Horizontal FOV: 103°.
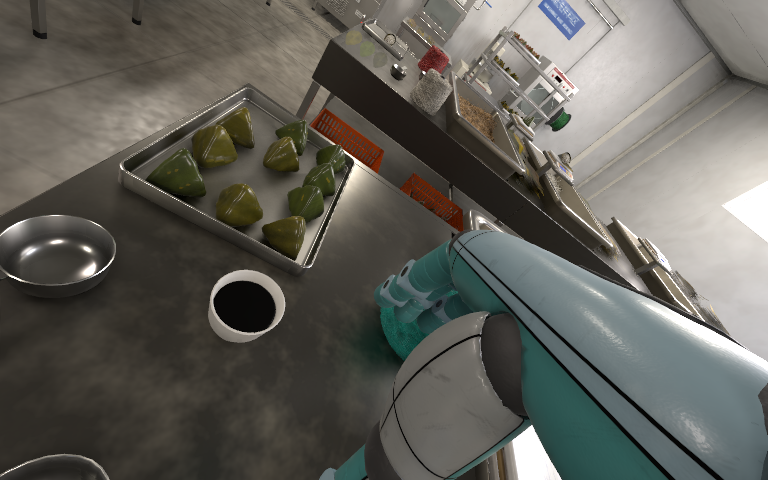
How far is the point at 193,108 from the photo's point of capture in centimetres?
177.7

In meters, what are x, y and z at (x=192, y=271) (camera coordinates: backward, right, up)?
(-0.429, -0.265, -0.044)

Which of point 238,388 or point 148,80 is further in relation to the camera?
point 148,80

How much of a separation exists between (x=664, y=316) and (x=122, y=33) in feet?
8.653

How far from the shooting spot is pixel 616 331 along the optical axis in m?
0.061

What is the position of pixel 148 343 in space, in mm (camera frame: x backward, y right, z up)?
(-353, -268, -118)

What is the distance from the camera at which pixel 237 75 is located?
2239mm

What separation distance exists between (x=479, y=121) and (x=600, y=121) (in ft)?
14.465

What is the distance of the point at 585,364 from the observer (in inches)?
2.37

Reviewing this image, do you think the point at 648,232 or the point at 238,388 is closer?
the point at 238,388

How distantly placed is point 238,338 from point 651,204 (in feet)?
19.501

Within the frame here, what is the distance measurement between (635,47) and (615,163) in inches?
72.15

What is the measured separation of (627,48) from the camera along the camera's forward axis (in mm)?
4574

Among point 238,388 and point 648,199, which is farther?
point 648,199

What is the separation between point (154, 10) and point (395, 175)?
1984 mm

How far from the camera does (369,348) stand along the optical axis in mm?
526

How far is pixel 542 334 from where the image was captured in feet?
0.234

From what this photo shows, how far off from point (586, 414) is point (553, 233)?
2.077 m

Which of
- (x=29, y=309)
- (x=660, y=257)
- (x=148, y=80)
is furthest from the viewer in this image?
(x=660, y=257)

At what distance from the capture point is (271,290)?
0.429m

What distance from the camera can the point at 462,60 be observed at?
4838mm

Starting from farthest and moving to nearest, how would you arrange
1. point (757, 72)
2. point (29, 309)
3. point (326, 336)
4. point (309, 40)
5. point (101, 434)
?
point (757, 72) → point (309, 40) → point (326, 336) → point (29, 309) → point (101, 434)

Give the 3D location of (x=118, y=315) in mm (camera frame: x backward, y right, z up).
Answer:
(-352, -301, -86)
